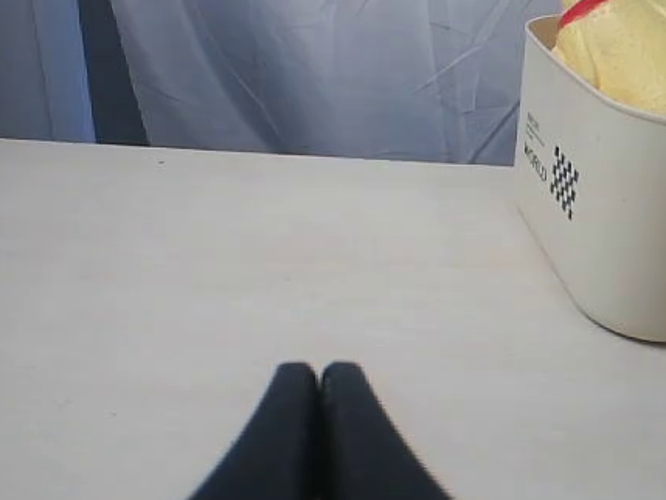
Which is the closer of the two, point <117, 86> or point <629, 261>? Tell me briefly.
Closer: point <629, 261>
Distance of point <457, 434> from the lens? Round it. Tell me briefly.
The depth is 16 inches.
how far is point <570, 488> from point <457, 434> in real life
Round it. Tell me briefly.
approx 2 inches
